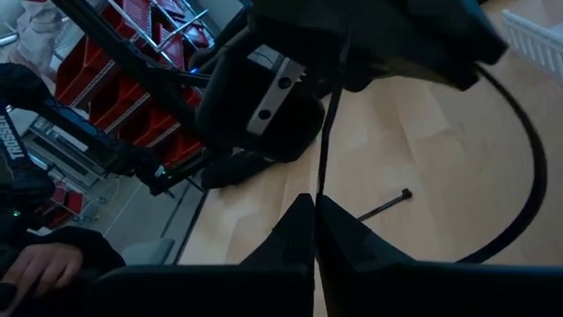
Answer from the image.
Query: Is the separation between the point at [177, 101] and the camera under 100 centimetres? Yes or no?
Result: Yes
Query: Which is closer to where the photo was taken from, the point at [444, 99] or the point at [27, 16]?
Result: point at [444, 99]
Query: how far the point at [134, 202] from the point at [165, 106]
Measure in centimetres.
Result: 346.6
Query: How far does the camera sit from the point at [165, 106] in centimetres?
Result: 58.6
Query: Which is closer to where the photo was taken from, the point at [134, 202] or the point at [485, 62]?
Result: point at [485, 62]
